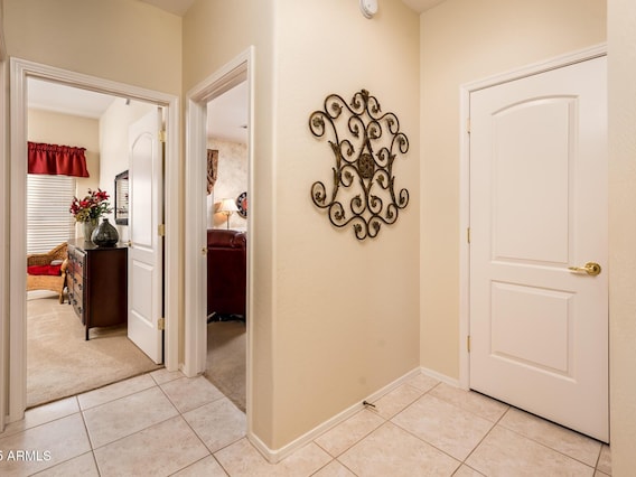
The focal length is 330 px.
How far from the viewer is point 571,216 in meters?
1.77

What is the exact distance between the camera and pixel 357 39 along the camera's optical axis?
1.96 meters

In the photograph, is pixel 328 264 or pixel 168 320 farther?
pixel 168 320

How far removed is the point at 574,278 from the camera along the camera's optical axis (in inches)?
69.7

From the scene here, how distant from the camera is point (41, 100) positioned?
470 centimetres

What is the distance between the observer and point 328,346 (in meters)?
1.86

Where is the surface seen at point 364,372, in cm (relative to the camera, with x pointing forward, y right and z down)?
(207, 30, 85)

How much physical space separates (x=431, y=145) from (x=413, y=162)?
7.3 inches

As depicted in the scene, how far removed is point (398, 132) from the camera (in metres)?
2.25

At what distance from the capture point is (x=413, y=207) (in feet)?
7.95

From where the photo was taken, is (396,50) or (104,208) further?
(104,208)

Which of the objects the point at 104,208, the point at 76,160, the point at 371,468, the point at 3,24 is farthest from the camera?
the point at 76,160

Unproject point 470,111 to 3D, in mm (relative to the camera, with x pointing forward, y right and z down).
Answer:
(2160, 1031, -855)

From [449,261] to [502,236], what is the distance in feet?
1.32

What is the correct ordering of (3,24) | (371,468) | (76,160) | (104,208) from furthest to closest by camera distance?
1. (76,160)
2. (104,208)
3. (3,24)
4. (371,468)

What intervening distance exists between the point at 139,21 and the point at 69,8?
39cm

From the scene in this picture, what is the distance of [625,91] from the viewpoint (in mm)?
690

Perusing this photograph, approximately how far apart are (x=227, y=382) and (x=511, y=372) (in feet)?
6.33

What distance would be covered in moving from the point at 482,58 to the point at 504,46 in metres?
0.14

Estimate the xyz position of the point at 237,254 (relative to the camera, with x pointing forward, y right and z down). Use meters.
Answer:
(3.49, -0.84, 0.17)

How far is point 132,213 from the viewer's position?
3099 mm

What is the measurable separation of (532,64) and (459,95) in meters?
0.44
